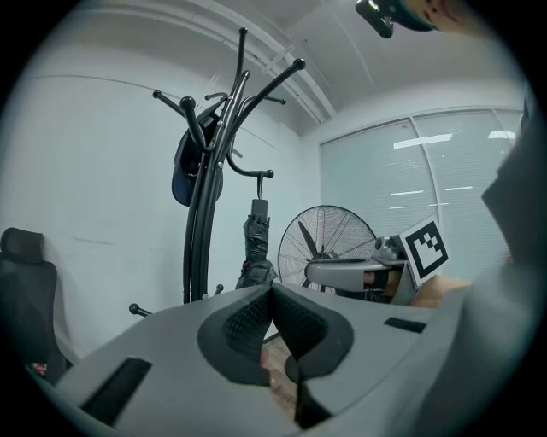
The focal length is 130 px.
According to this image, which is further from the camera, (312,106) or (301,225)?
(312,106)

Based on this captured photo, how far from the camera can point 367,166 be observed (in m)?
1.124

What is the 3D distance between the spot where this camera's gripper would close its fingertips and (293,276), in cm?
94.7

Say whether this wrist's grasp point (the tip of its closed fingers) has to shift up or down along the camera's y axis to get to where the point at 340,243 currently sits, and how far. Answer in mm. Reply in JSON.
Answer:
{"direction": "down", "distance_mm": 107}

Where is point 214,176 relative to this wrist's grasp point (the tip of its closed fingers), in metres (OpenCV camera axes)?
(-0.119, -0.134, 0.116)

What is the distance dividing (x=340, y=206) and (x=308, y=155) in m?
0.811

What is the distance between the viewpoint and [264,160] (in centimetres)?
122.8

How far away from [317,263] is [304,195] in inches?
58.36

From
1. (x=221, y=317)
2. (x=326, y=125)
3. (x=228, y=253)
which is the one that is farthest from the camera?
(x=326, y=125)

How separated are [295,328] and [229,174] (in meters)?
1.065

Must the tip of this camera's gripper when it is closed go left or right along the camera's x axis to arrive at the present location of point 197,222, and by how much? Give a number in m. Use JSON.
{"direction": "left", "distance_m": 0.146}

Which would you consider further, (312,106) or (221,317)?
(312,106)

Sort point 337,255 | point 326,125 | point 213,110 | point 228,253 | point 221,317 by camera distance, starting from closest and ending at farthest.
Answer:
1. point 221,317
2. point 213,110
3. point 337,255
4. point 228,253
5. point 326,125

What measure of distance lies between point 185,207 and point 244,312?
886 millimetres

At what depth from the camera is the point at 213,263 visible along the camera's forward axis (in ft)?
2.744

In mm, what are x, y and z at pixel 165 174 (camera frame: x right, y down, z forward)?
(-689, -281, 659)

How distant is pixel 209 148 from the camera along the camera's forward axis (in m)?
0.205

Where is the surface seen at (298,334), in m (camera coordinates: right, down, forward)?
(0.016, 0.073, 0.064)

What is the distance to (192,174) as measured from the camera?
0.284m

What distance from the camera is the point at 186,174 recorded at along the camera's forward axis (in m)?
0.271

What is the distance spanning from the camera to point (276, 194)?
1.289 meters

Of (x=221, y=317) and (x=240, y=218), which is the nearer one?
(x=221, y=317)

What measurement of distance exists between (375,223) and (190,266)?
1398 mm

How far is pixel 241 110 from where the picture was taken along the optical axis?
0.914 feet

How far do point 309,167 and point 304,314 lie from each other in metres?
1.728

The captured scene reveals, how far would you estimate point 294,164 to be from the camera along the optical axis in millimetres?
1539

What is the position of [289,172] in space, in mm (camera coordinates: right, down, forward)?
(187, -537, 1458)
